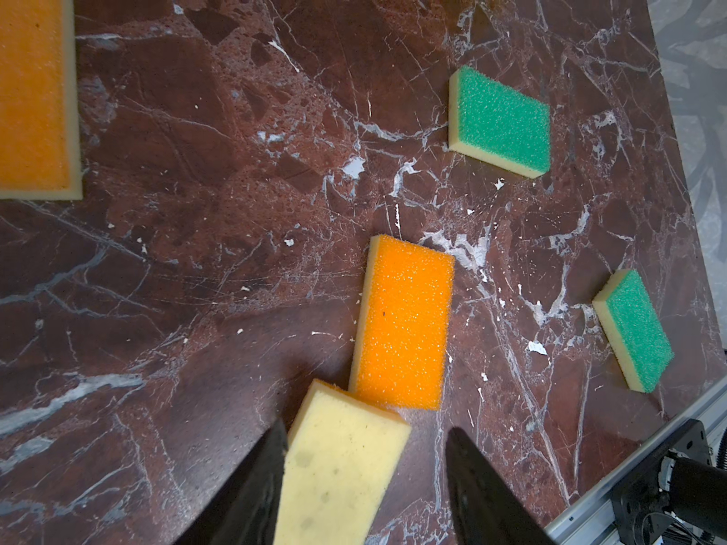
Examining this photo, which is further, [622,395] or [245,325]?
[622,395]

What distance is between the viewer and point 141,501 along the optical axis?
0.170m

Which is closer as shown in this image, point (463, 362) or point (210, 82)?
point (210, 82)

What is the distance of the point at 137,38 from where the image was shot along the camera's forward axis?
19.0 cm

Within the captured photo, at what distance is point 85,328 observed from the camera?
0.550ft

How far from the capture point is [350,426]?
0.600 ft

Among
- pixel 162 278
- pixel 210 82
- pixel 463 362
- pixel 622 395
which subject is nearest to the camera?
pixel 162 278

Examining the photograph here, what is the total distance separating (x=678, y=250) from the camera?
44.4cm

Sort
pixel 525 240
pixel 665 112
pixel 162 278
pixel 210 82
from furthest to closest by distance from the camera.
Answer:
pixel 665 112
pixel 525 240
pixel 210 82
pixel 162 278

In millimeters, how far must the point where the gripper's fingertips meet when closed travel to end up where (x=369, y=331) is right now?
122

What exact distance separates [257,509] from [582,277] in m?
0.392

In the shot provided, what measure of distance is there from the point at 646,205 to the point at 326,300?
1.551ft

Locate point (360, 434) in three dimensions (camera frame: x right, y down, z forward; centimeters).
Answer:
(-0.2, 9.2, 18.5)

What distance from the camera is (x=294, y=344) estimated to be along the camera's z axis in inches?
8.37

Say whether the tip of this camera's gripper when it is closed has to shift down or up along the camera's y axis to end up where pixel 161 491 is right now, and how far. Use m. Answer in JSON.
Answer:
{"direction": "down", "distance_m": 0.067}

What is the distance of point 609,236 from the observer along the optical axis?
14.82 inches

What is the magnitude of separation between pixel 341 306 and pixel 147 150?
15.6 centimetres

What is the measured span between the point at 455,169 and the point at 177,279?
0.795 feet

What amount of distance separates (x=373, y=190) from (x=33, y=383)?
23.2 cm

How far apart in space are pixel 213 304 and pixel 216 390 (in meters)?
0.050

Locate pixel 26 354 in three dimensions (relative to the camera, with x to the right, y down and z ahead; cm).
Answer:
(-17.3, 4.0, 15.7)

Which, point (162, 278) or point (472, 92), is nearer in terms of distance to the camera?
point (162, 278)

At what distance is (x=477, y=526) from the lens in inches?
2.82

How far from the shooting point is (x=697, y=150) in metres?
0.507

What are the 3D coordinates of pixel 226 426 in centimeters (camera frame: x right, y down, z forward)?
(-8.5, 9.0, 19.1)

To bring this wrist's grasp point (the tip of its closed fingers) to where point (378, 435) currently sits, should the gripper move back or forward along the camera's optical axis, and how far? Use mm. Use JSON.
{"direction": "forward", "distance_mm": 94}

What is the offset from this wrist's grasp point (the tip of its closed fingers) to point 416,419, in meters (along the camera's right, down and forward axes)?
(0.042, 0.061, 0.151)
